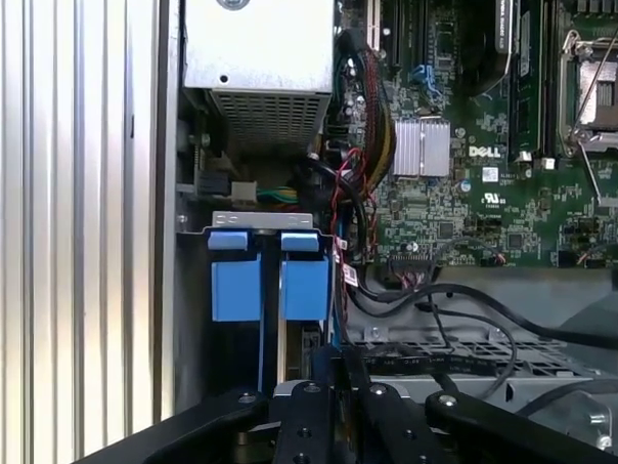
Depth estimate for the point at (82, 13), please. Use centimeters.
32.7 centimeters
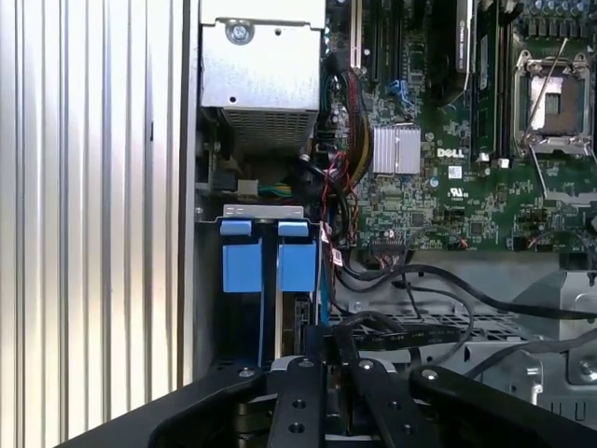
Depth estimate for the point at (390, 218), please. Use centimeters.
34.7 centimeters
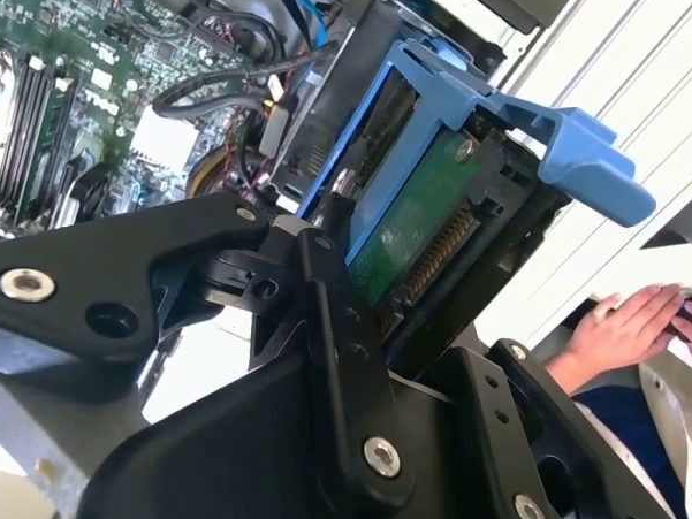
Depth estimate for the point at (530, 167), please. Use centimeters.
9.3 centimeters
